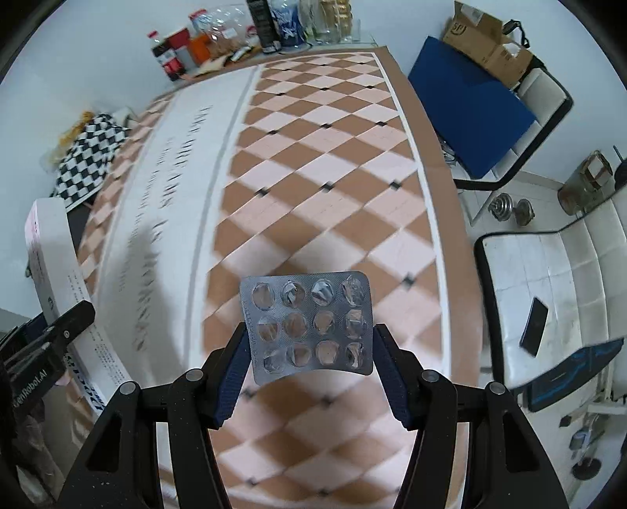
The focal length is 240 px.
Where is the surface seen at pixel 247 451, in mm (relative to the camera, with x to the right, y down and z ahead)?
(-73, 207, 202)

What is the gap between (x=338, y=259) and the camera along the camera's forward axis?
259mm

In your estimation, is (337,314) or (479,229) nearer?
(337,314)

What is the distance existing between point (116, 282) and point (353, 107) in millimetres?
489

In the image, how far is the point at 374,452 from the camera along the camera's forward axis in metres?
0.189

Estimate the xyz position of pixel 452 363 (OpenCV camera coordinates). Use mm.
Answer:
(147, 102, 207)

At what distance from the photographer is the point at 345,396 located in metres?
0.214

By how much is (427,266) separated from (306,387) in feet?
0.593

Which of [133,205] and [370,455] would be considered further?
[133,205]

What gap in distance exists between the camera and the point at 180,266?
28.6 centimetres

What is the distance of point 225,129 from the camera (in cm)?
35.8

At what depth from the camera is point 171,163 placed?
0.351m

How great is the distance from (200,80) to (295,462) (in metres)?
0.823

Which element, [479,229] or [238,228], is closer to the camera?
[238,228]

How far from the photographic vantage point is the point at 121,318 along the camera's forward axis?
27.1cm

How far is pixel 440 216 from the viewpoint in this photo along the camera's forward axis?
25.6 centimetres

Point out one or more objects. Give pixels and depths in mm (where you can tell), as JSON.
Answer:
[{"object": "toothpaste box", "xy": [59, 294]}, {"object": "blue folder", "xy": [470, 106], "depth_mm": 464}, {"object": "table", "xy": [314, 156], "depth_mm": 314}, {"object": "phone", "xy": [533, 327]}, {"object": "empty silver blister pack", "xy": [309, 324], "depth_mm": 121}]

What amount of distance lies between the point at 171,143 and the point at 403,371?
1.702 feet
